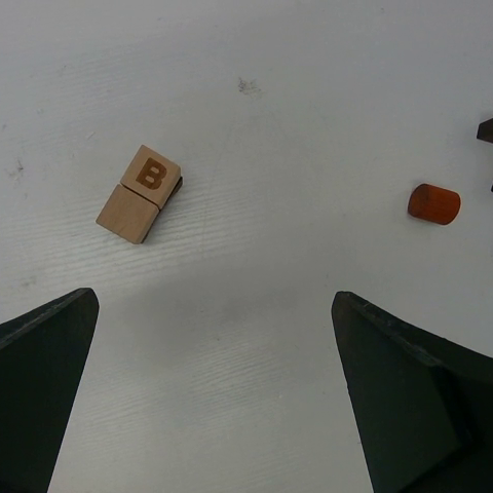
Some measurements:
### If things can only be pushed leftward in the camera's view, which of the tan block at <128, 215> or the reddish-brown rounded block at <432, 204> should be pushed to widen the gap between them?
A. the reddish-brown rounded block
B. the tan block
B. the tan block

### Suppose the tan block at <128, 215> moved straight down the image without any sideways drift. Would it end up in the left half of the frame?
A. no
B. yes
B. yes

